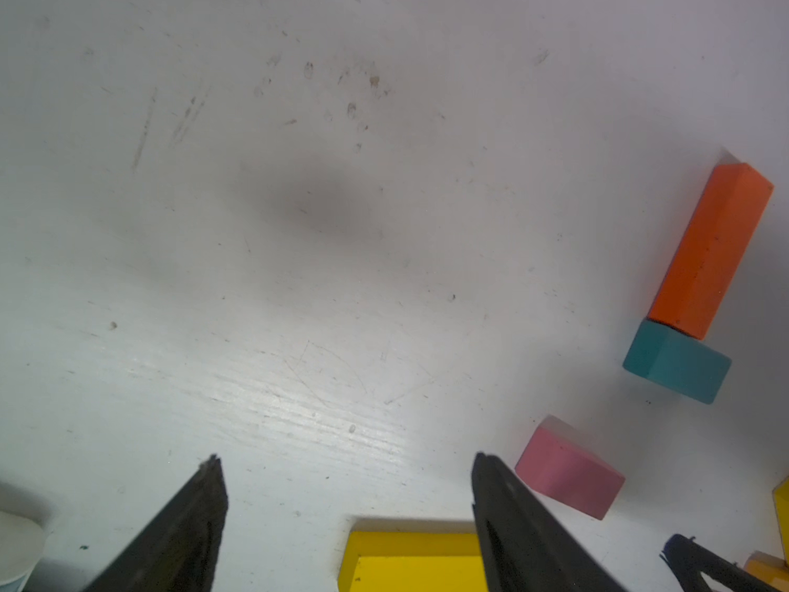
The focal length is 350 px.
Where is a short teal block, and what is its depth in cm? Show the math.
Pixel: (671, 359)
Edges: (666, 387), (689, 337)
Apparent span = sqrt((689 - 666)^2 + (387 - 337)^2) = 55 px
Real span: about 2.9 cm
Distance from the camera = focal length * real span / apparent span = 350 * 2.9 / 55 = 18.5 cm
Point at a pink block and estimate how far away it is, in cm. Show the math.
Pixel: (558, 468)
Edges: (528, 444), (615, 495)
Apparent span = sqrt((615 - 528)^2 + (495 - 444)^2) = 101 px
Real span: about 5.9 cm
Distance from the camera = focal length * real span / apparent span = 350 * 5.9 / 101 = 20.4 cm
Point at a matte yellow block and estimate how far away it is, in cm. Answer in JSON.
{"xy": [390, 562], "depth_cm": 17.2}
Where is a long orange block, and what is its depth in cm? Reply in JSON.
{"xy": [737, 192], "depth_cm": 18.8}
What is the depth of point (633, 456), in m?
0.222
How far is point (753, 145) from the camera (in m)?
0.204
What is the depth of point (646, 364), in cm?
19.6
